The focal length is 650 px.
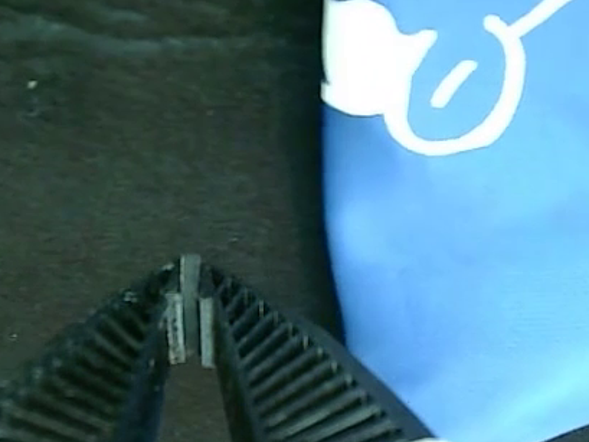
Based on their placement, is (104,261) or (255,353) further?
(104,261)

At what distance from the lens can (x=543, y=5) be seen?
11.4 centimetres

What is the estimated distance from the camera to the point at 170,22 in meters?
0.133

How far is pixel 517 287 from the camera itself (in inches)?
5.31

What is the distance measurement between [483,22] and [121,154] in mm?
81

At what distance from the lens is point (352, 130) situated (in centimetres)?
12.4

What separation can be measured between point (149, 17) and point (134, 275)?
0.208 ft

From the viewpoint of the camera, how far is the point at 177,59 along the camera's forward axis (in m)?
0.137

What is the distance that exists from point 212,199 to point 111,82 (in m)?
0.035

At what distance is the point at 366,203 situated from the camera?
5.04 inches

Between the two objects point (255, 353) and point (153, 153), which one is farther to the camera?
point (153, 153)

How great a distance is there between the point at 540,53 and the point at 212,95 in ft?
0.216

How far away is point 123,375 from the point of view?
0.310 ft

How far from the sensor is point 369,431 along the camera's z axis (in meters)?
0.086

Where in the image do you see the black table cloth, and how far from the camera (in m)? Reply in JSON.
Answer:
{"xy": [26, 138], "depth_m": 0.143}

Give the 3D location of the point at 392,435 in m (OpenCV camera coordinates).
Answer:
(0.012, 0.027, 0.086)

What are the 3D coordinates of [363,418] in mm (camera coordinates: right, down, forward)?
(9, 26, 88)
